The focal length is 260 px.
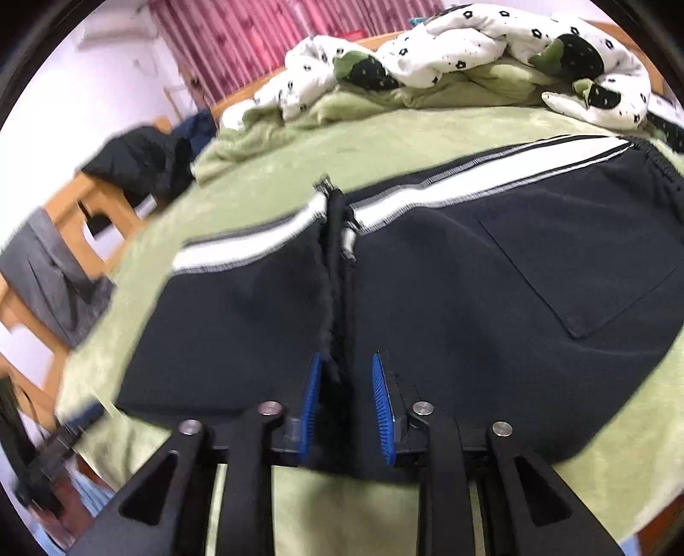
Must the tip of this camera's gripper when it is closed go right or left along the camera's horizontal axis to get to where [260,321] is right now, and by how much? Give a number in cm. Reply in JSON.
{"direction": "left", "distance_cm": 6.9}

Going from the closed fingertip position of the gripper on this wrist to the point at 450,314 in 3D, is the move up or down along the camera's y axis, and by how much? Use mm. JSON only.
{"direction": "up", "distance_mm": 23}

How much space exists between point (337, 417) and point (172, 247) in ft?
1.780

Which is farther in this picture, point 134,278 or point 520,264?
point 134,278

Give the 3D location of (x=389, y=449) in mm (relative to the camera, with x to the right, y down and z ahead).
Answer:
(13, 47, 68)

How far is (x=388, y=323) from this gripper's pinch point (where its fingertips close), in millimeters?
49

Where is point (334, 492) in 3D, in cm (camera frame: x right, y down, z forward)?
(-0.7, 11.1, 11.5)

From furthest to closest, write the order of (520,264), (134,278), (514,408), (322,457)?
(134,278) > (520,264) > (322,457) > (514,408)

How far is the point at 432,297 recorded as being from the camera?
0.165 meters

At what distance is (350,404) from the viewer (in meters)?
0.142

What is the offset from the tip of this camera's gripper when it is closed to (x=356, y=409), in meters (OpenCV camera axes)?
(0.004, 0.030, 0.010)

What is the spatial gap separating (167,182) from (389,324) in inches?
40.34

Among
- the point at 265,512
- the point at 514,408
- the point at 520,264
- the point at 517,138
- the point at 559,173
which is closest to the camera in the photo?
the point at 265,512

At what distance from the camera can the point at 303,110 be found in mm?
628

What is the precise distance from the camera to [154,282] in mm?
406

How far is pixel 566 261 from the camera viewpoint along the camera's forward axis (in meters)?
0.132

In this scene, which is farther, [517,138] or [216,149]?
[216,149]

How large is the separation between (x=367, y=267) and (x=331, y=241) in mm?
37

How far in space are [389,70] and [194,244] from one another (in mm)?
614

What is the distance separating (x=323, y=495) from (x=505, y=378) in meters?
0.117

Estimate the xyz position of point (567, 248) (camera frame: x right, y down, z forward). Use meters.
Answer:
(0.155, -0.031, 0.136)

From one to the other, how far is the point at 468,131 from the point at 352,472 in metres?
0.490

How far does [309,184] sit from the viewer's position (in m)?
0.393

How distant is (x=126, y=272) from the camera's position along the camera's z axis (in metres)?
0.577

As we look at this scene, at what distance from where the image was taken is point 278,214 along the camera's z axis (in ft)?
1.178

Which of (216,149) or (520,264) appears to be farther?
(216,149)

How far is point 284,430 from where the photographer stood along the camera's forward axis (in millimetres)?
71
